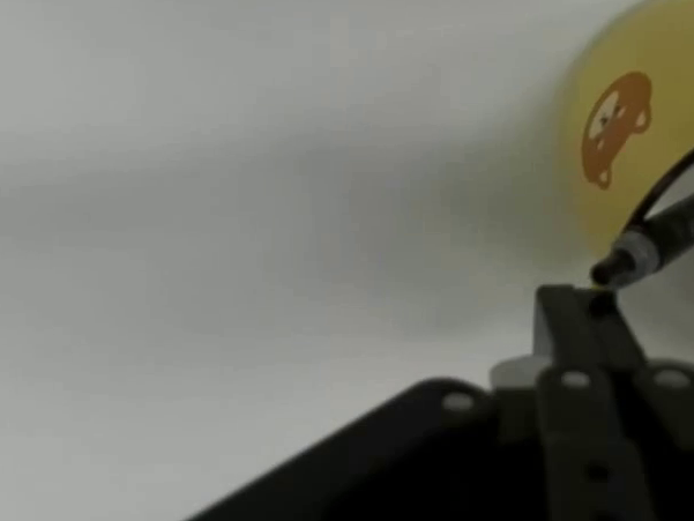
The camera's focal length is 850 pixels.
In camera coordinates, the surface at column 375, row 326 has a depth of 310 millimeters.
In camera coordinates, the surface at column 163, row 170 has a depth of 270 millimeters.
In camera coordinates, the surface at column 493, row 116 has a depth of 257 millimeters.
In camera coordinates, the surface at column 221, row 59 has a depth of 247 millimeters.
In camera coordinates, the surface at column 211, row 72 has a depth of 250 millimeters.
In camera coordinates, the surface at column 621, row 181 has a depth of 192 millimeters.
